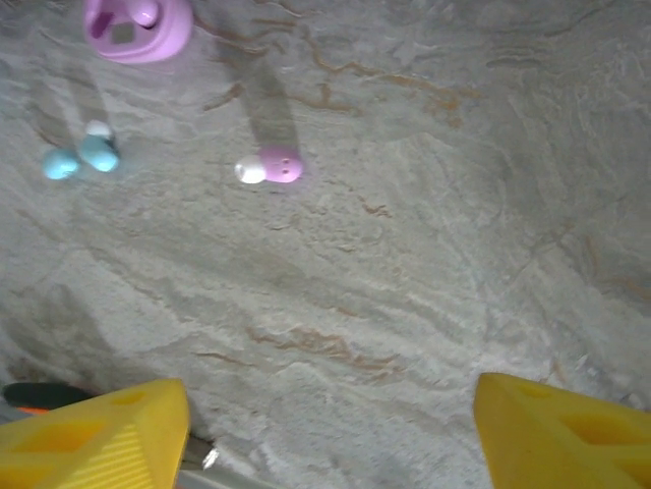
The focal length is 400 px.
**Question:** what's the real distance point (213,346) to point (456,33)
Measure in millimetres. Roughly is fine. Answer in JSON.
**Answer:** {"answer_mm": 183}

**Question:** what's the real distance point (188,283) to point (145,147)
Measure in millimetres. Roughly is fine. Answer in JSON.
**Answer:** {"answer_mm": 76}

**Question:** what's the real distance point (158,17) to point (495,424)
Measure in millimetres. Roughly is fine. Answer in JSON.
**Answer:** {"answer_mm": 198}

**Question:** Point (188,283) — depth in millimetres? Roughly is fine. Answer in JSON.
**Answer:** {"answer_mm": 212}

